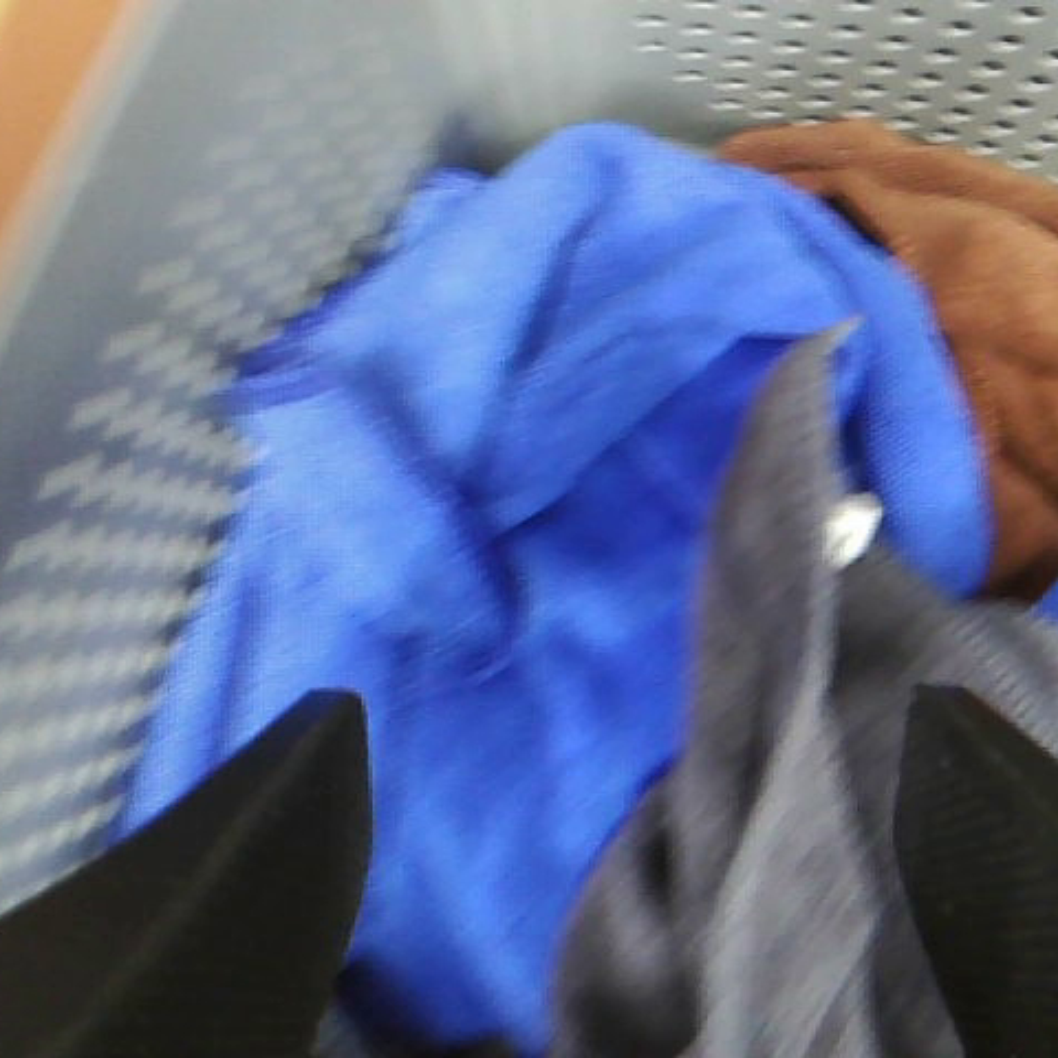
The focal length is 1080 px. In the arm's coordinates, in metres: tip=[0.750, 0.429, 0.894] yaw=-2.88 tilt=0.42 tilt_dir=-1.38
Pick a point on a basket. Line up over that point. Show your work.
Basket: at (992, 89)
Going straight down, the gripper lands at: (607, 673)
Error right in the picture ≈ 0.080 m
Error up in the picture ≈ 0.122 m
Picture right, in the arm's axes = (cos(yaw), sin(yaw)) = (cos(-2.88), sin(-2.88)) = (-0.966, -0.259)
Picture up, in the arm's axes = (-sin(yaw), cos(yaw)) = (0.259, -0.966)
Move = error right × picture right + error up × picture up = 0.080 × (-0.966, -0.259) + 0.122 × (0.259, -0.966) = (-0.046, -0.139) m
Goal = tip + move = (0.750, 0.429) + (-0.046, -0.139) = (0.704, 0.290) m
Distance to move = √((-0.046)² + (-0.139)²) = 0.146 m
Lined up before the move (within 0.02 m)? 0.146 ≥ 0.02, so no
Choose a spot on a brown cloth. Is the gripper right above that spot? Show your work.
Brown cloth: at (1034, 333)
Going straight down, the gripper lands at: (607, 673)
Error right in the picture ≈ 0.100 m
Error up in the picture ≈ 0.075 m
Picture right, in the arm's axes = (cos(yaw), sin(yaw)) = (cos(-2.88), sin(-2.88)) = (-0.966, -0.259)
Picture up, in the arm's axes = (-sin(yaw), cos(yaw)) = (0.259, -0.966)
Move = error right × picture right + error up × picture up = 0.100 × (-0.966, -0.259) + 0.075 × (0.259, -0.966) = (-0.077, -0.098) m
Goal = tip + move = (0.750, 0.429) + (-0.077, -0.098) = (0.673, 0.331) m
Distance to move = √((-0.077)² + (-0.098)²) = 0.125 m
Lined up (within 0.02 m)? 0.125 ≥ 0.02, so no
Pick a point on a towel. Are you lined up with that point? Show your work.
Towel: at (814, 880)
Going straight down, the gripper lands at: (607, 673)
Error right in the picture ≈ 0.031 m
Error up in the picture ≈ -0.026 m
Picture right, in the arm's axes = (cos(yaw), sin(yaw)) = (cos(-2.88), sin(-2.88)) = (-0.966, -0.259)
Picture up, in the arm's axes = (-sin(yaw), cos(yaw)) = (0.259, -0.966)
Move = error right × picture right + error up × picture up = 0.031 × (-0.966, -0.259) + (-0.026) × (0.259, -0.966) = (-0.037, 0.017) m
Goal = tip + move = (0.750, 0.429) + (-0.037, 0.017) = (0.713, 0.446) m
Distance to move = √((-0.037)² + 0.017²) = 0.041 m
Lined up (within 0.02 m)? 0.041 ≥ 0.02, so no
